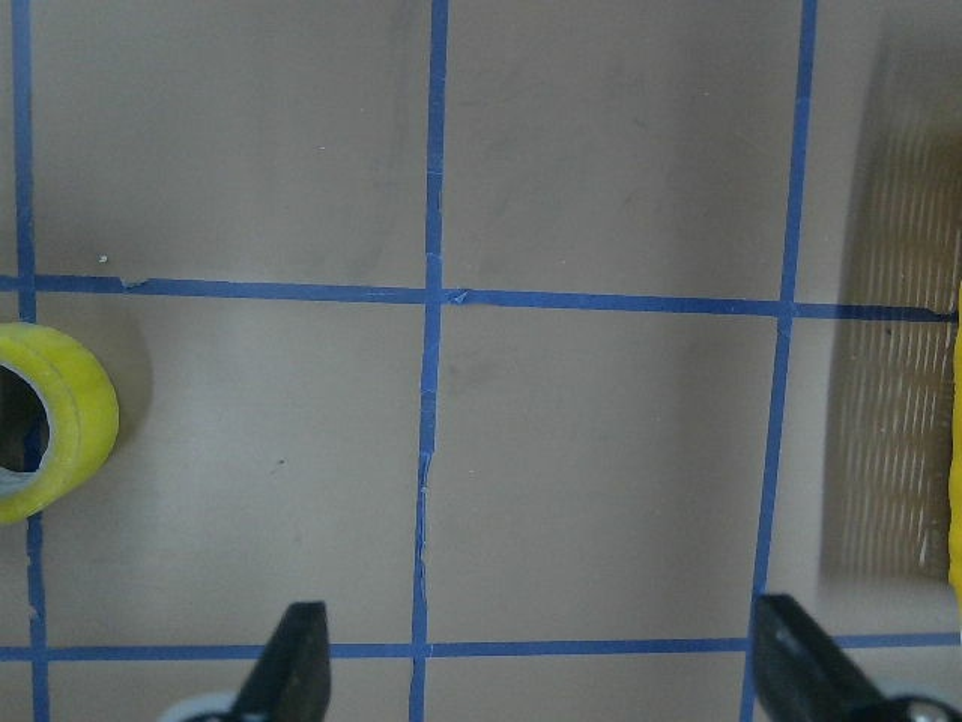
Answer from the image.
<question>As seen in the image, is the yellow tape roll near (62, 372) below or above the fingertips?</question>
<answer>above</answer>
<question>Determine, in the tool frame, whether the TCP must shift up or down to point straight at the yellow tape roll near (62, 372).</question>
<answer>up</answer>
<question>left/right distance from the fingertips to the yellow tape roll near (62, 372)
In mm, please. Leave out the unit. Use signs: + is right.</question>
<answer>-248</answer>
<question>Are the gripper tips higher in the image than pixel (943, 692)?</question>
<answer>yes</answer>
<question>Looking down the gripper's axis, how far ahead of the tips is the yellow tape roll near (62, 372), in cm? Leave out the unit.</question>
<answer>23.1</answer>
